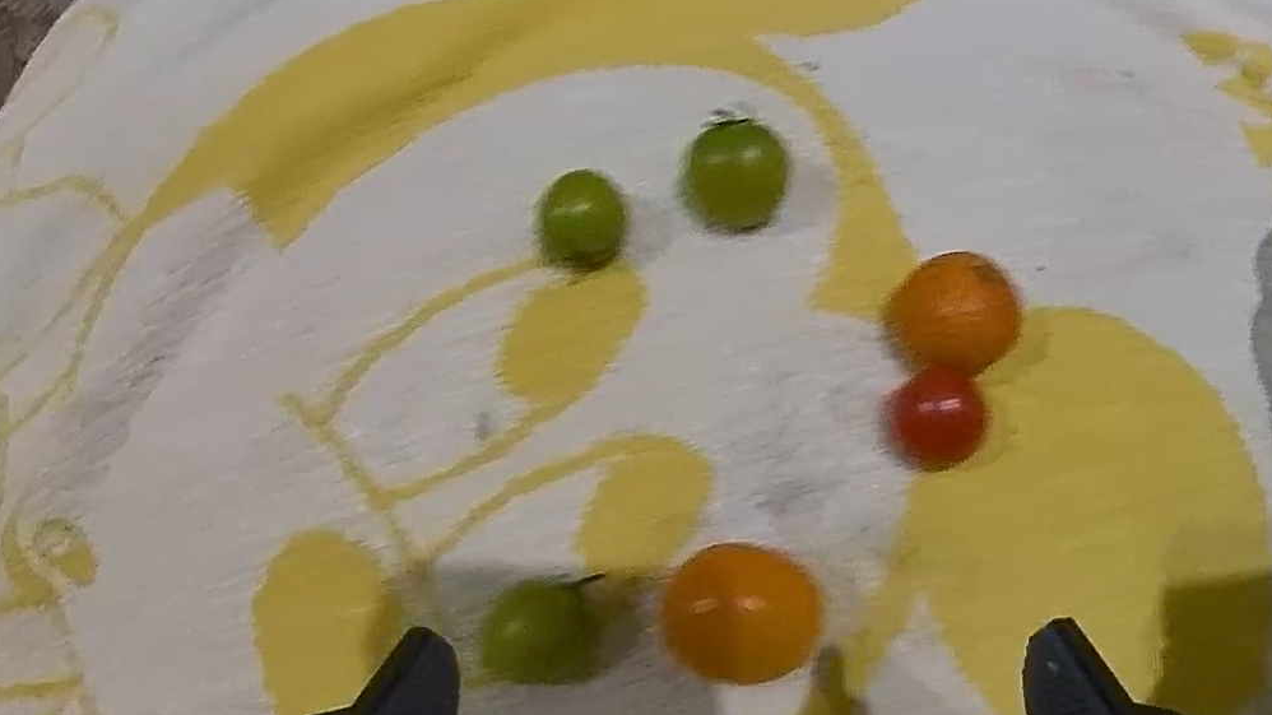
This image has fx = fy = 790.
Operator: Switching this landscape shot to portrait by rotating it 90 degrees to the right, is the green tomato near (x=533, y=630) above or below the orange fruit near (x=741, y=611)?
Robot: above
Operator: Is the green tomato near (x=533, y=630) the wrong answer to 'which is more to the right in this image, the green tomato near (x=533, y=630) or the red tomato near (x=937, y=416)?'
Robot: yes
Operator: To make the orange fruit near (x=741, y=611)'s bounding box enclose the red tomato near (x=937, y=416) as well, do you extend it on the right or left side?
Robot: right
